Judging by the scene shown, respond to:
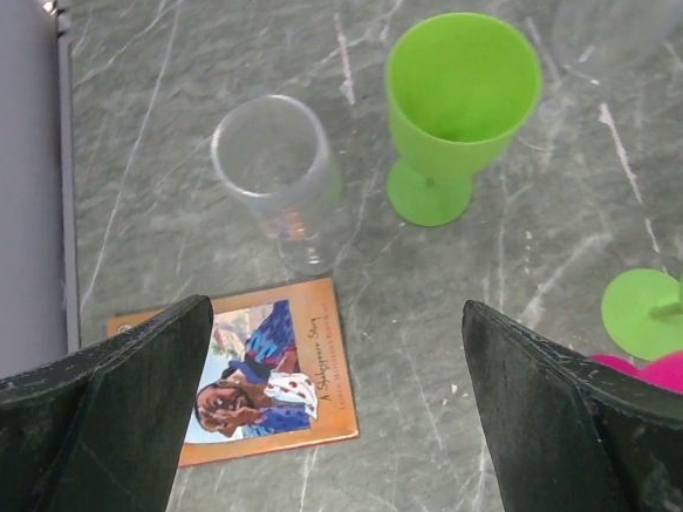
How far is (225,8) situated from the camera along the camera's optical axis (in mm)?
469

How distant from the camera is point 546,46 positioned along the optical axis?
0.432 m

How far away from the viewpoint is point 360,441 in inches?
14.42

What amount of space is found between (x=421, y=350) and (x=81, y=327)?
0.299 metres

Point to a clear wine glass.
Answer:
(273, 173)

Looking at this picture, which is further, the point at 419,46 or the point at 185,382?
the point at 419,46

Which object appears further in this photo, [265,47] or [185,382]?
[265,47]

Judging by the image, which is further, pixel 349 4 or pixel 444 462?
pixel 349 4

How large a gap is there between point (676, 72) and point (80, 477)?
1.740 feet

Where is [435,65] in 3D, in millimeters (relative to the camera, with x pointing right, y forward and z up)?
(59, 284, 119)

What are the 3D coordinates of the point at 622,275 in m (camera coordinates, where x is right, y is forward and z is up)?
(0.233, 0.378, -0.016)

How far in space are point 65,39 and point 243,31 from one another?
0.664 ft

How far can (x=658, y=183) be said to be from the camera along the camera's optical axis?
0.394 m

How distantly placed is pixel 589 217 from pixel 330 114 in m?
0.249

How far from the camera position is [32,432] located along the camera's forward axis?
0.064 meters

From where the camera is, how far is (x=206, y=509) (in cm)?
36.4

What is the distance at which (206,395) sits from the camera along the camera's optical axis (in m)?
0.377

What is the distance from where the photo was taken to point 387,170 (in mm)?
416
